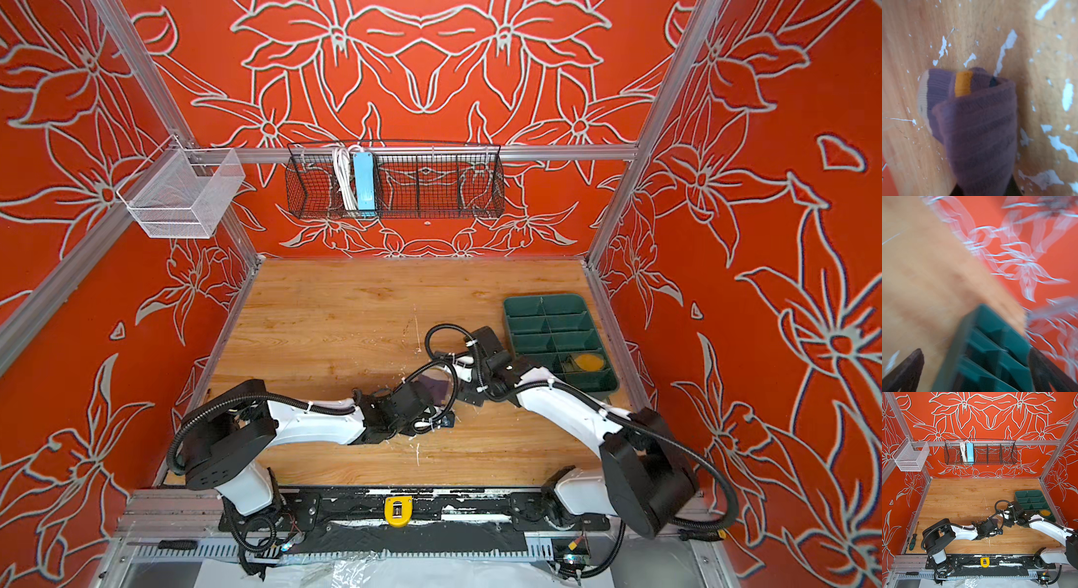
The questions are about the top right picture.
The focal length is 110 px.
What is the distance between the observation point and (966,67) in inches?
3.72

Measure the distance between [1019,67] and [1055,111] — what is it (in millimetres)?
33

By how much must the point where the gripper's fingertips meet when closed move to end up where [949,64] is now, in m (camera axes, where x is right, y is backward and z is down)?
(-0.033, -0.010, -0.078)

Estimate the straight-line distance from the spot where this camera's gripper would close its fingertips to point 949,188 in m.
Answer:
0.140

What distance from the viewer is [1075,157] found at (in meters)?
0.066

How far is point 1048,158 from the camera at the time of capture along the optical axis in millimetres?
76

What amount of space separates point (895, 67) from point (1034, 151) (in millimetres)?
214

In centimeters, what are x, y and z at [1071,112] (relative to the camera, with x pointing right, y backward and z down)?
(5.2, -6.1, 0.8)

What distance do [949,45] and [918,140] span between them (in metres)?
0.178

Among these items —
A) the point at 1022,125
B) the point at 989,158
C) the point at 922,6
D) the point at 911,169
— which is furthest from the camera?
the point at 911,169

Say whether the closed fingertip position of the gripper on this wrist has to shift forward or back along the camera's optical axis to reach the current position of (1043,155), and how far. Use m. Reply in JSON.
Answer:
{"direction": "back", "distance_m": 0.018}

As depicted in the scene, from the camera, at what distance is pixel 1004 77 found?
7.7 centimetres

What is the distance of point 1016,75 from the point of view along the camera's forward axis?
7.2cm

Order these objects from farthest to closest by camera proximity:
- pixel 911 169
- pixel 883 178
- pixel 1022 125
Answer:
pixel 883 178, pixel 911 169, pixel 1022 125

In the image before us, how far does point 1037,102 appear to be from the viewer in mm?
70

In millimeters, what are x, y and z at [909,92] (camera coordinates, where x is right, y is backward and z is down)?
(-108, -173, -9)

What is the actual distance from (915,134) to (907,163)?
148 mm

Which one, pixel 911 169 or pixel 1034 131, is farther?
pixel 911 169

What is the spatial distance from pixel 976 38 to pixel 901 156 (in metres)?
0.364

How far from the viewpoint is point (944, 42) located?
4.00 inches

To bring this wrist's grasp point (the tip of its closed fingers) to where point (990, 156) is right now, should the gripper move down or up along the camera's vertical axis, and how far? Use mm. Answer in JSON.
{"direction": "up", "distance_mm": 18}

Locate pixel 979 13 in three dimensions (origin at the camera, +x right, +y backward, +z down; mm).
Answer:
(0, -75, -55)

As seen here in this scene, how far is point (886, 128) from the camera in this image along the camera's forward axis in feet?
1.041

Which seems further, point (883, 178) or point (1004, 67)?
point (883, 178)

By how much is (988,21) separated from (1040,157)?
0.097 m

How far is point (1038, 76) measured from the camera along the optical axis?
0.213ft

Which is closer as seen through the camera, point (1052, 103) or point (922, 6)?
point (1052, 103)
